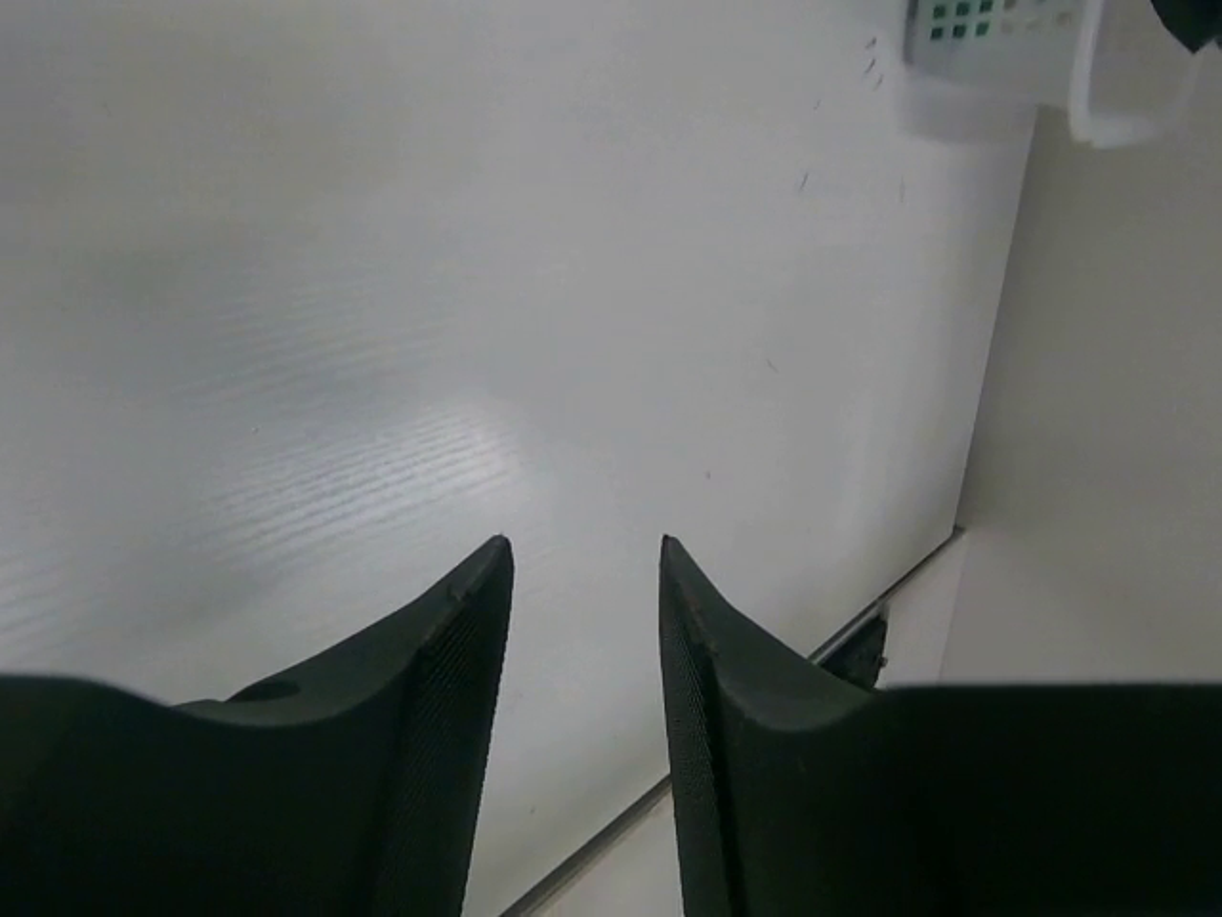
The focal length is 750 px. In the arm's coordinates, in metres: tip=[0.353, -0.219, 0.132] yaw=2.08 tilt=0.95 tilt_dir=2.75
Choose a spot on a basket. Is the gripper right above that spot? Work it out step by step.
Basket: at (993, 46)
Going straight down, the gripper lands at: (303, 426)
Error right in the image ≈ 0.360 m
Error up in the image ≈ 0.139 m
Image right, in the arm's axes = (cos(yaw), sin(yaw)) = (cos(2.08), sin(2.08)) = (-0.487, 0.873)
Image up, in the arm's axes = (-sin(yaw), cos(yaw)) = (-0.873, -0.487)
Move = error right × image right + error up × image up = 0.360 × (-0.487, 0.873) + 0.139 × (-0.873, -0.487) = (-0.297, 0.247) m
New position = tip + move = (0.353, -0.219) + (-0.297, 0.247) = (0.056, 0.028) m
Distance to move = √((-0.297)² + 0.247²) = 0.386 m
Lined up (within 0.02 m)? 0.386 ≥ 0.02, so no
